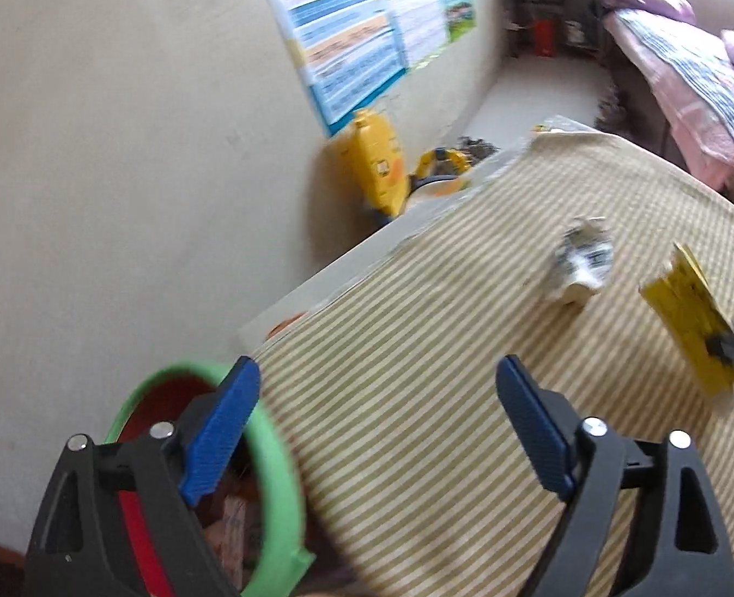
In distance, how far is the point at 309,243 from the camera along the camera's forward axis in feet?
2.170

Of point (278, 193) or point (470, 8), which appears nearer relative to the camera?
point (278, 193)

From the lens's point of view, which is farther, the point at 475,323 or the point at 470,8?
the point at 470,8

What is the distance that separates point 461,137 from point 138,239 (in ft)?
4.022

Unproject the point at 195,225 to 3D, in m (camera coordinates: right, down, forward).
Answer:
(-0.250, -0.101, 0.437)

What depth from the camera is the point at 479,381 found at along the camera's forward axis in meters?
0.223

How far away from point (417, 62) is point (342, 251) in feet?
2.014

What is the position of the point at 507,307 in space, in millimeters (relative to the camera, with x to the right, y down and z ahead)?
(110, 9, 249)

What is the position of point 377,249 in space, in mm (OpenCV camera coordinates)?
(10, -48, 325)

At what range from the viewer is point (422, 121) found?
0.912m

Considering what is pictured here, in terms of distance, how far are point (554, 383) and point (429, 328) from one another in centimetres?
10.6

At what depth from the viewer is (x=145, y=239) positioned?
0.373 metres

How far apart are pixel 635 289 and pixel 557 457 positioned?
9.40 inches

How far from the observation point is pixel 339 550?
17.8cm

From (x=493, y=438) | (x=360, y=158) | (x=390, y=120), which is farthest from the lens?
(x=390, y=120)

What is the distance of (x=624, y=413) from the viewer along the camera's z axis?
0.171 metres

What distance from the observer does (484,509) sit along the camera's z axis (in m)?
0.170

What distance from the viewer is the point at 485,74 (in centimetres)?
132.0

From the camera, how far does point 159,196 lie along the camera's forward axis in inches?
14.66

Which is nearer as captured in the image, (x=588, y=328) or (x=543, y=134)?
(x=588, y=328)

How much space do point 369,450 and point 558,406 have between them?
6.48 inches

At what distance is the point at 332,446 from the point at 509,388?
16.1 centimetres

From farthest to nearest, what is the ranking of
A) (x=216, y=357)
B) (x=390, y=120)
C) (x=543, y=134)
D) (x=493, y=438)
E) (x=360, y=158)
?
1. (x=390, y=120)
2. (x=360, y=158)
3. (x=216, y=357)
4. (x=543, y=134)
5. (x=493, y=438)
